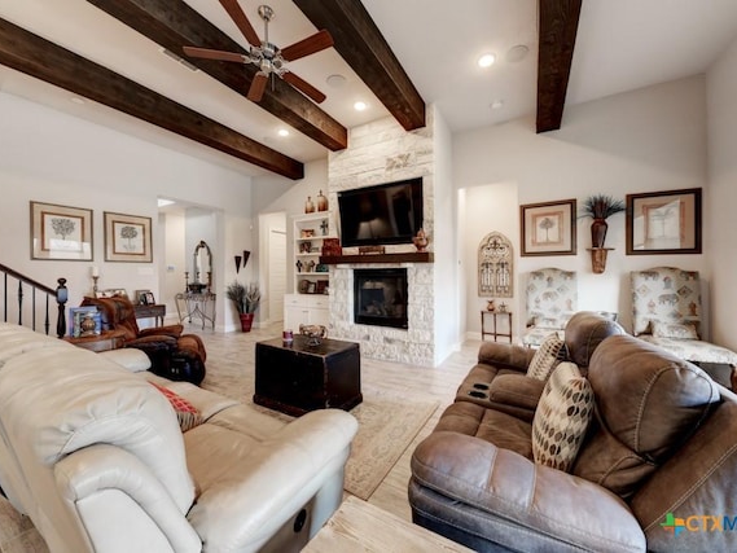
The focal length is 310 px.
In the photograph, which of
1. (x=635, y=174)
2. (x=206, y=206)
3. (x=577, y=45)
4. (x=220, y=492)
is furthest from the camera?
(x=206, y=206)

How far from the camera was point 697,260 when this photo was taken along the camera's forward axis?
11.2 ft

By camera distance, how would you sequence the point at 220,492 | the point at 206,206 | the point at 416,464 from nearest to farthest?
the point at 220,492 → the point at 416,464 → the point at 206,206

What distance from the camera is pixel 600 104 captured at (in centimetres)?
382

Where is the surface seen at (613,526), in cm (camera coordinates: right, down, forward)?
(63, 65, 82)

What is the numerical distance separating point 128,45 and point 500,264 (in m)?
5.27

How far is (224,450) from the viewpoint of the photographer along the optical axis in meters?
1.31

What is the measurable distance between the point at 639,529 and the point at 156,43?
4140 mm

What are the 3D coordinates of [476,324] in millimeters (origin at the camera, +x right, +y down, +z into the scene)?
(1818, 814, 5353)

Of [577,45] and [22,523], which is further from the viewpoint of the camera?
[577,45]

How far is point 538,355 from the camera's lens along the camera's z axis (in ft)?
6.80

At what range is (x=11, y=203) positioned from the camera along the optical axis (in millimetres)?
3639

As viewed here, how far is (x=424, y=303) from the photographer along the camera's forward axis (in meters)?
3.98

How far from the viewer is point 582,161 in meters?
3.91

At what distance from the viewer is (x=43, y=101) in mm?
3778

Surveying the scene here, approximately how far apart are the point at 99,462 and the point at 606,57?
4.54 metres

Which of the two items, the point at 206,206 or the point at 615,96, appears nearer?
the point at 615,96

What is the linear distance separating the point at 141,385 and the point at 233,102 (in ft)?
13.2

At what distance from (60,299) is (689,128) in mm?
7167

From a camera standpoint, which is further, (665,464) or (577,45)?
(577,45)

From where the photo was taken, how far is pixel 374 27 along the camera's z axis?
263cm

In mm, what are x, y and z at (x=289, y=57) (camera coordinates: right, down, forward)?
(-606, -1671, 2385)

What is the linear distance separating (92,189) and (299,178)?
122 inches
